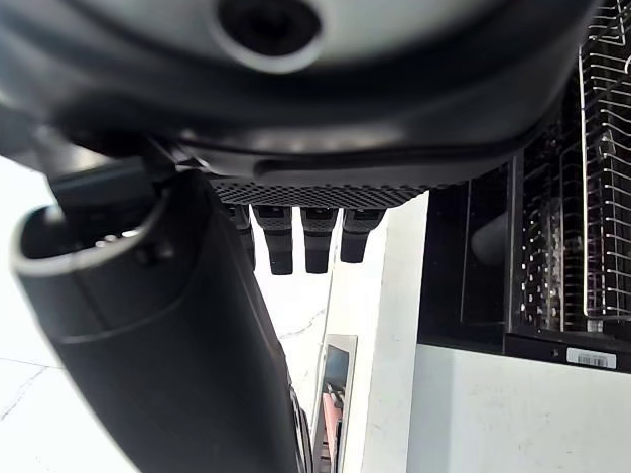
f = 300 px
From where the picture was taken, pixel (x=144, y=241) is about 48 mm away.
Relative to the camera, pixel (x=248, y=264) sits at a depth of 69 mm.
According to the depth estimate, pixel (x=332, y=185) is 71 mm from the camera.
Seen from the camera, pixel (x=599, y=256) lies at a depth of 338 mm.
